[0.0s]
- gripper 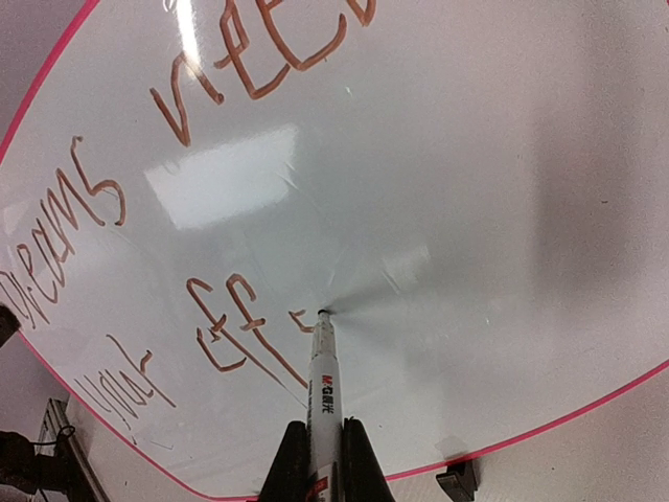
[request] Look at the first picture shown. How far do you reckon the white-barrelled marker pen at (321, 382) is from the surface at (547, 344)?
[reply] Roughly 10.8 cm.
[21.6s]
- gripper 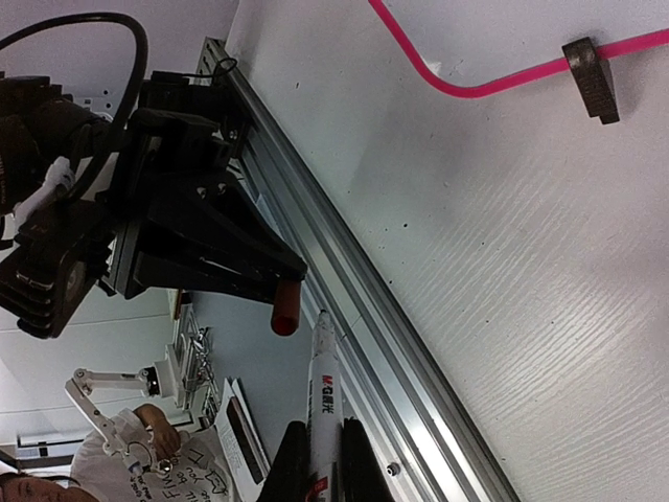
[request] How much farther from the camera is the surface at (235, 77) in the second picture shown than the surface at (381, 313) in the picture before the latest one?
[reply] 35.4 cm.
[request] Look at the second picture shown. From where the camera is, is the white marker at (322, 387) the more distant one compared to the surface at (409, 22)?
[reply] No.
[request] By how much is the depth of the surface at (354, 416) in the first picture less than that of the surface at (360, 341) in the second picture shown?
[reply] 11.3 cm.
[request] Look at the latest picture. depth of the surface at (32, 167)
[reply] Roughly 14.7 cm.
